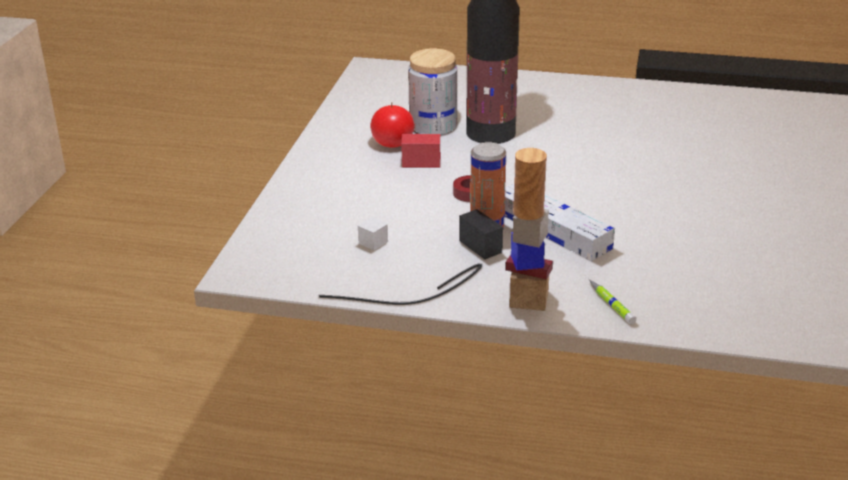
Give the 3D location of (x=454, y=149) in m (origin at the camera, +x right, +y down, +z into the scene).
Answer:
(0.053, -0.156, 2.015)

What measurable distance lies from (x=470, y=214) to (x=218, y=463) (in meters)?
0.816

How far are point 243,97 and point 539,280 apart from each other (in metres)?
2.222

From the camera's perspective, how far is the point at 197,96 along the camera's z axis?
3635mm

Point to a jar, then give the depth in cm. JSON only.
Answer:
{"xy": [433, 91], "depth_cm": 200.8}

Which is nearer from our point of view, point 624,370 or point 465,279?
point 465,279

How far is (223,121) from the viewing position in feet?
11.427

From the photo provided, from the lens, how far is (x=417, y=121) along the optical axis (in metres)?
2.050

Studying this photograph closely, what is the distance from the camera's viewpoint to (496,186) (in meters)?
1.730

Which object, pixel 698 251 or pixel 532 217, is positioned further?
pixel 698 251

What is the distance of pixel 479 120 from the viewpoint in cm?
201.1

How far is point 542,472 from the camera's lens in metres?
2.197

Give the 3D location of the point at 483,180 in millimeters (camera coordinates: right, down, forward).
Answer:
(88, -88, 1723)

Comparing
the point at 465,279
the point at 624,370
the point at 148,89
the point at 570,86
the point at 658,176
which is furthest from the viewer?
the point at 148,89

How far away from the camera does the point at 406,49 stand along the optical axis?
3.932 metres

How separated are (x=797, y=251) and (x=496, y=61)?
1.894 ft

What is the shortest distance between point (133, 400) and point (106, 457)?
0.170 meters

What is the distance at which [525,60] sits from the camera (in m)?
3.841

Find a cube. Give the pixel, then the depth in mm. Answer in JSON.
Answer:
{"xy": [527, 255], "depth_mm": 1564}
